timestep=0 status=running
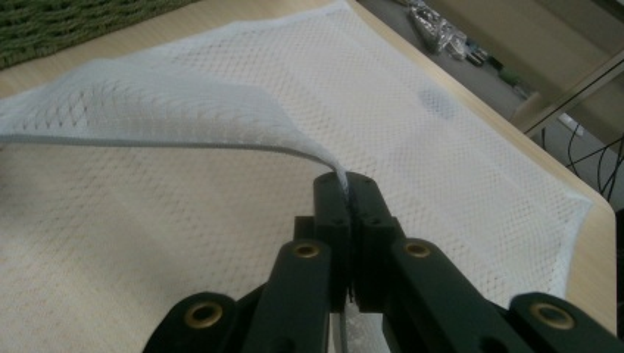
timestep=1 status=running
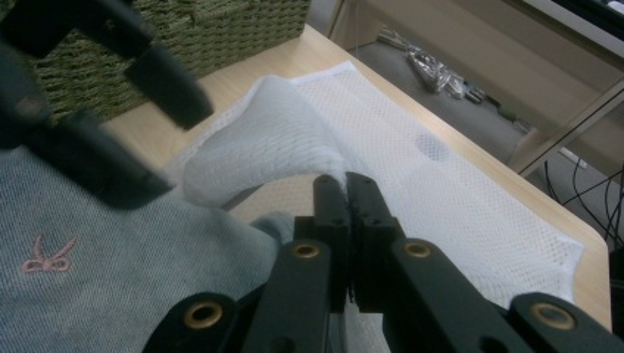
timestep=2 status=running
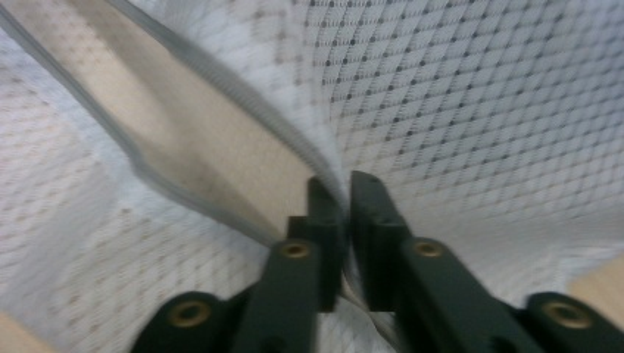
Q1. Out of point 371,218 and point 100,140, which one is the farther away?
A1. point 100,140

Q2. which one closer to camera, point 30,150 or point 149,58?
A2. point 30,150

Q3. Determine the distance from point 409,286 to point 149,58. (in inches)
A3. 6.2 in

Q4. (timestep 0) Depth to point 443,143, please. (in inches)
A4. 12.7 in

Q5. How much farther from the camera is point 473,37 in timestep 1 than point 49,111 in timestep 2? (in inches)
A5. 34.2 in

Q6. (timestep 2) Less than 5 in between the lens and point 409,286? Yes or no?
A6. yes

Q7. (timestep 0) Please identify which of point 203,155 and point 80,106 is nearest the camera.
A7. point 80,106

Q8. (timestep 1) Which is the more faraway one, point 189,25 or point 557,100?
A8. point 557,100

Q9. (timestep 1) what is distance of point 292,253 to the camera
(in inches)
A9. 2.7 in

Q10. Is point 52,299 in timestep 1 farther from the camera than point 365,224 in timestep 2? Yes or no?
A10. yes

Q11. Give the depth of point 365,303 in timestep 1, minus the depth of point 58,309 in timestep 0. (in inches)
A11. -3.0 in

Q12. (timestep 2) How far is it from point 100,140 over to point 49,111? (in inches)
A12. 0.9 in

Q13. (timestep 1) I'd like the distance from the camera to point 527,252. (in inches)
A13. 13.0 in

